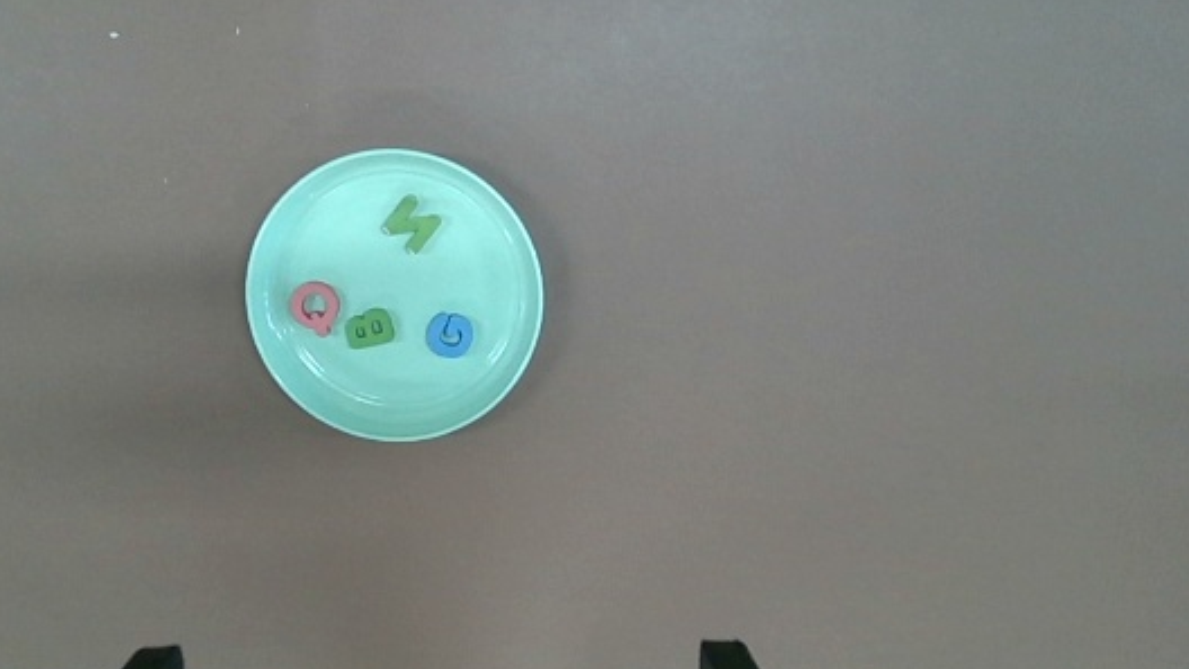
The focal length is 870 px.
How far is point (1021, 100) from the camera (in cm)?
57.2
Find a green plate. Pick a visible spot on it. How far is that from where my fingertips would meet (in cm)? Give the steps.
Where the fingertips would meet: at (442, 658), depth ~ 16.4 cm
Green plate: at (392, 280), depth ~ 60.0 cm
Ahead = object depth - fingertip depth = 60.0 - 16.4 = 43.6 cm
Right of the fingertips ~ -6.3 cm
Down from the fingertips ~ -10.2 cm
Straight-line distance = sqrt(ahead**2 + right**2 + down**2) = sqrt(43.6**2 + (-6.3)**2 + (-10.2)**2) = 45.2 cm
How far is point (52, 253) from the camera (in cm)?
60.1
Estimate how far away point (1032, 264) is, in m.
0.597
